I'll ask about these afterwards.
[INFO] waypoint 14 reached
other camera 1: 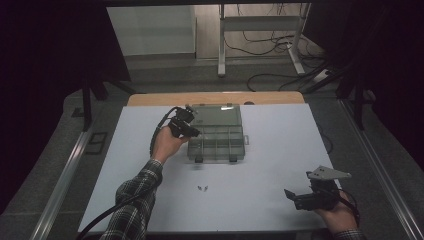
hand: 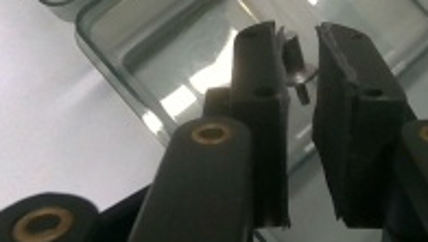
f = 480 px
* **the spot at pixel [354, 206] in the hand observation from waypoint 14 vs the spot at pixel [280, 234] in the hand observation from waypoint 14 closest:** the spot at pixel [354, 206] in the hand observation from waypoint 14
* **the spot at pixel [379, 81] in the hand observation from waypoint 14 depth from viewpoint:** 87 millimeters
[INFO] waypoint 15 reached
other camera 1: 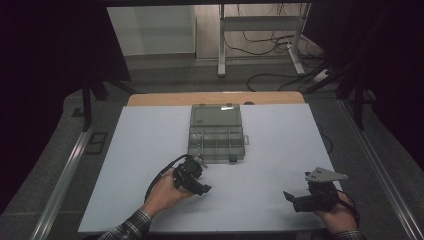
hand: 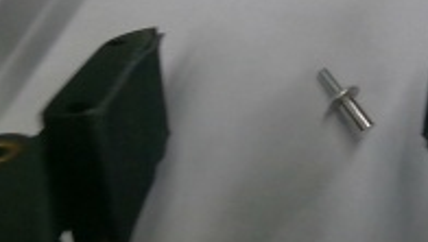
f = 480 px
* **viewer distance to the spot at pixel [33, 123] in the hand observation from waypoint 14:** 161 millimeters
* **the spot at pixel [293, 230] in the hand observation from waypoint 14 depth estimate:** 154 millimeters
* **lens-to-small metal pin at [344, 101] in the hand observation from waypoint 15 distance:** 115 millimeters
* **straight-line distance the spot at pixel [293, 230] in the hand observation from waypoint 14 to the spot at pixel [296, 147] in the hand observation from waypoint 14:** 27 millimeters
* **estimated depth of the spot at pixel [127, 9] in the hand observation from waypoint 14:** 164 millimeters
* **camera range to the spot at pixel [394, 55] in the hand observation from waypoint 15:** 118 millimeters
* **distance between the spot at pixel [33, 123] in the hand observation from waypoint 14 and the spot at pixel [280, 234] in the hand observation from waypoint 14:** 88 millimeters
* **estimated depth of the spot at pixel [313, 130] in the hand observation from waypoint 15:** 116 millimeters
